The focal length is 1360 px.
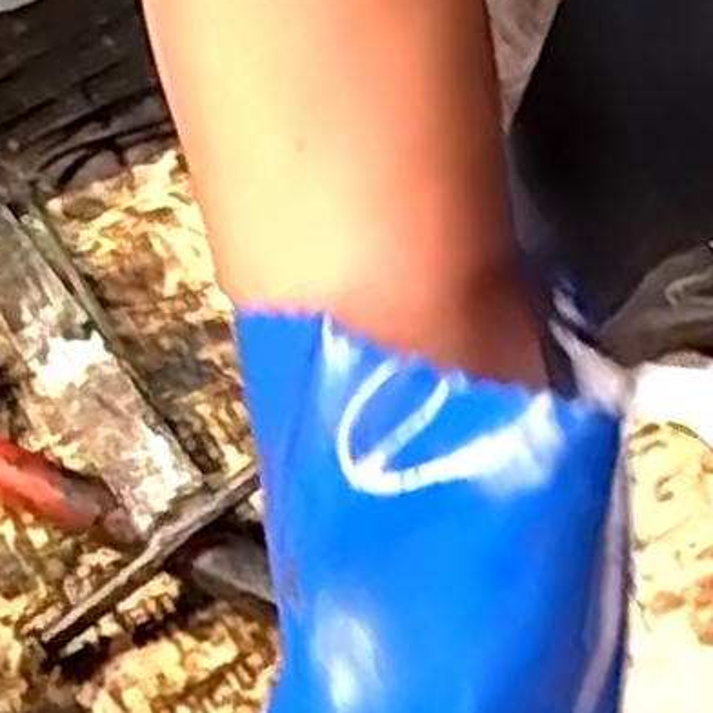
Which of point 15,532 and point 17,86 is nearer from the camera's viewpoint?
point 15,532

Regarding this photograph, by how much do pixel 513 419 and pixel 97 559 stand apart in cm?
37.4

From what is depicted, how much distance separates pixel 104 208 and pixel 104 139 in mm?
48

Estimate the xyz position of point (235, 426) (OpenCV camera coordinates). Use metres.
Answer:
(-0.054, 0.031, 0.612)

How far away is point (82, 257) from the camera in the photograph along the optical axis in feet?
2.132

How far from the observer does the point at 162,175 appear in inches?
26.09

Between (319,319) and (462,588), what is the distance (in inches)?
2.27

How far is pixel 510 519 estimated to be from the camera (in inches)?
9.87

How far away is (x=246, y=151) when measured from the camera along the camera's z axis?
0.930 ft

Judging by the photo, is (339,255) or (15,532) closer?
(339,255)

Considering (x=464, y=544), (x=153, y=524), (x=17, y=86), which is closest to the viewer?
(x=464, y=544)

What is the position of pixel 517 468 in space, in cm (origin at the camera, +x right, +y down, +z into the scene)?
(2.8, 2.0, 24.8)

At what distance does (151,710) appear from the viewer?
560mm

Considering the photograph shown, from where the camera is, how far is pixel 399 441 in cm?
25.2

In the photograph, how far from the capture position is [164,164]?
663mm

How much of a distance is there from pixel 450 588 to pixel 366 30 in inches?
4.38

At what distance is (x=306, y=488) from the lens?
10.33 inches

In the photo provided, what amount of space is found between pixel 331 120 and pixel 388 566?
90mm

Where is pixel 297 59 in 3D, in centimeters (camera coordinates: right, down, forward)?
(-1.2, -6.1, 27.2)

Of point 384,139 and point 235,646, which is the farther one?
point 235,646

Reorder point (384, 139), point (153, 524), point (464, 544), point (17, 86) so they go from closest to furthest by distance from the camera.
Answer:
point (464, 544) → point (384, 139) → point (153, 524) → point (17, 86)

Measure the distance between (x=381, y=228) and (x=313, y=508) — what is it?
0.196 feet

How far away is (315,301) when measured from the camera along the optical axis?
0.281 m
